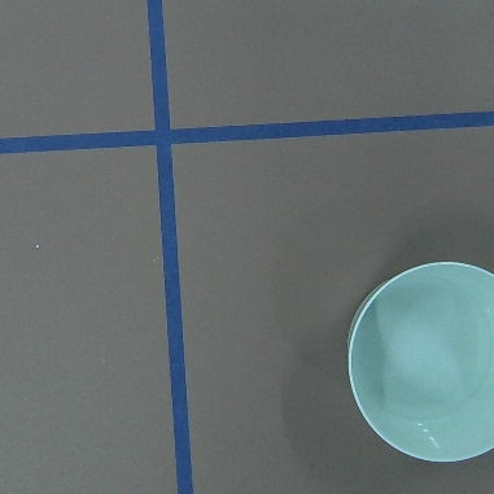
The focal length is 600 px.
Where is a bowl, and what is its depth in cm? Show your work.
Position in the image: (445, 349)
Endpoints: (445, 262), (445, 460)
Apparent size = 460 - 262 = 198 px
Real size ≈ 12.4 cm
Distance = focal length · real size / apparent size = 600 · 12.4 / 198 = 37.6 cm
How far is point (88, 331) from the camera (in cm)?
39.7
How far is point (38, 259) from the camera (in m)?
0.396
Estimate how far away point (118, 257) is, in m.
0.399
